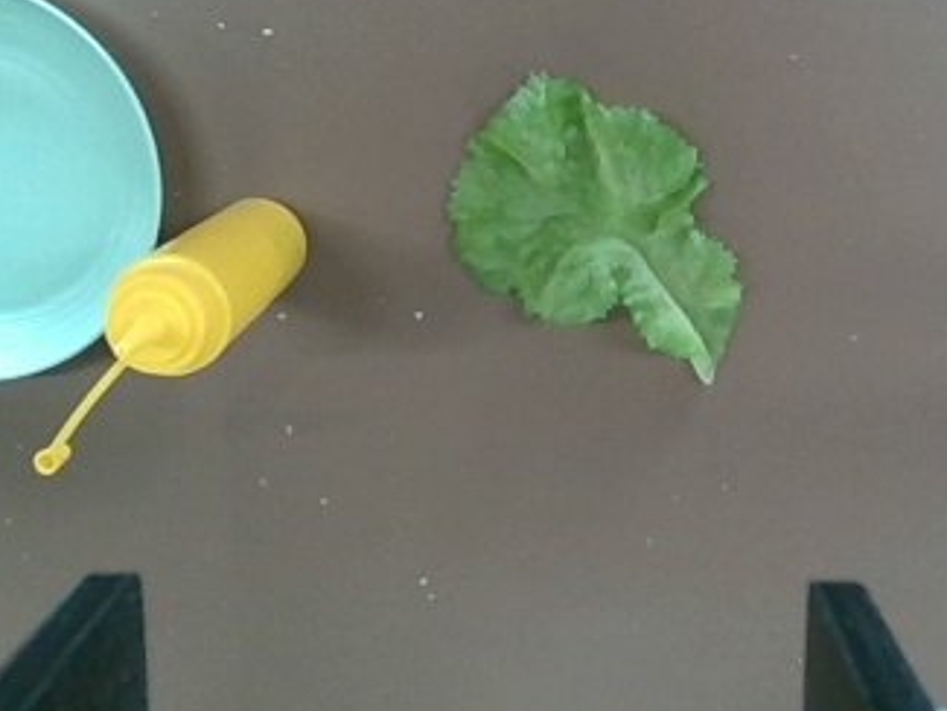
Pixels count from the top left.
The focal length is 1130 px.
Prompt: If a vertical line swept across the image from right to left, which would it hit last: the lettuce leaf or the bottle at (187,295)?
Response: The bottle

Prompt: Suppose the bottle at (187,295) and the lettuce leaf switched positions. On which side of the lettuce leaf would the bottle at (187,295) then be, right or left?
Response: Right

